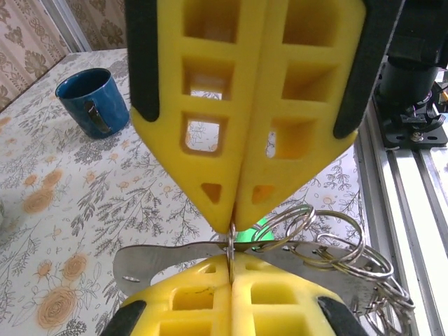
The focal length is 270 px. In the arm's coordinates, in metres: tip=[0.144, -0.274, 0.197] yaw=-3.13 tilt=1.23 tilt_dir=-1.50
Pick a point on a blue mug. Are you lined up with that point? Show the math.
Blue mug: at (89, 94)
Spot straight below the gripper: (231, 268)
Gap right in the picture: about -0.218 m
Gap up in the picture: about 0.315 m
Picture right, in the arm's axes = (cos(yaw), sin(yaw)) = (cos(-3.13), sin(-3.13)) = (-1.000, -0.012)
Picture up, in the arm's axes = (-sin(yaw), cos(yaw)) = (0.012, -1.000)
Move = gap right * picture right + gap up * picture up = -0.218 * (-1.000, -0.012) + 0.315 * (0.012, -1.000) = (0.222, -0.312) m
Target = tip + move = (0.144, -0.274) + (0.222, -0.312) = (0.366, -0.586) m
Distance to move = sqrt(0.222^2 + (-0.312)^2) = 0.383 m
Lined up (within 0.02 m)? 0.383 >= 0.02, so no
